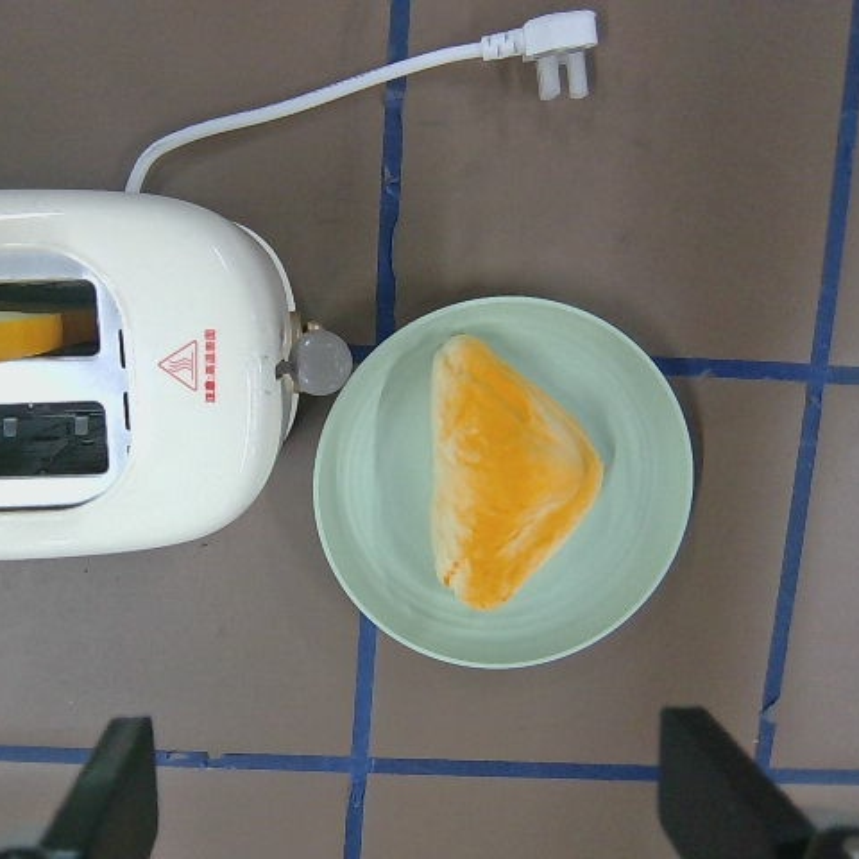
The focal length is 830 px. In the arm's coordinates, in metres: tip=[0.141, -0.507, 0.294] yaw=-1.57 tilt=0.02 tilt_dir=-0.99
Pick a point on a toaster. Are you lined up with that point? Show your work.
Toaster: pixel (127, 439)
Spot straight below the gripper: (353, 485)
Offset right in the picture ≈ -0.083 m
Offset up in the picture ≈ 0.043 m
Picture right, in the arm's axes = (cos(yaw), sin(yaw)) = (cos(-1.57), sin(-1.57)) = (0.001, -1.000)
Picture up, in the arm's axes = (-sin(yaw), cos(yaw)) = (1.000, 0.001)
Move = offset right * picture right + offset up * picture up = -0.083 * (0.001, -1.000) + 0.043 * (1.000, 0.001) = (0.043, 0.083) m
New position = tip + move = (0.141, -0.507) + (0.043, 0.083) = (0.184, -0.424) m
Length of the move = sqrt(0.043^2 + 0.083^2) = 0.093 m
Lined up (within 0.02 m)? 0.093 >= 0.02, so no
